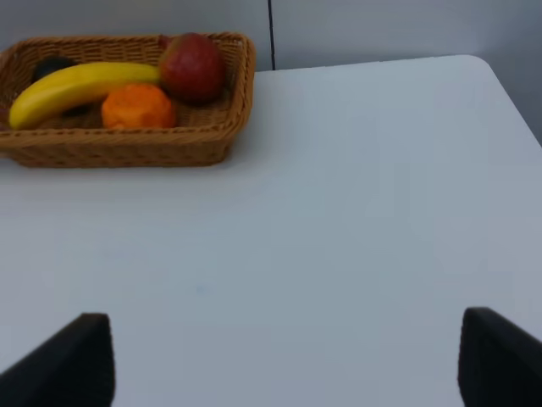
Locate a tan basket with one point. If something is missing from the image, reply "none".

[127, 148]

Can you tell how far pixel [383, 223] is from the camera? (in metres) A rough figure will do.

I'd say 0.49m.

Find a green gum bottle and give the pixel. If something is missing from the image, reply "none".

none

Find the distance between pixel [329, 309] and the camera. (in metres) A rough figure will do.

Roughly 0.43m.

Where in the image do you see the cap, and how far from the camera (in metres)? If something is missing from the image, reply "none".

none

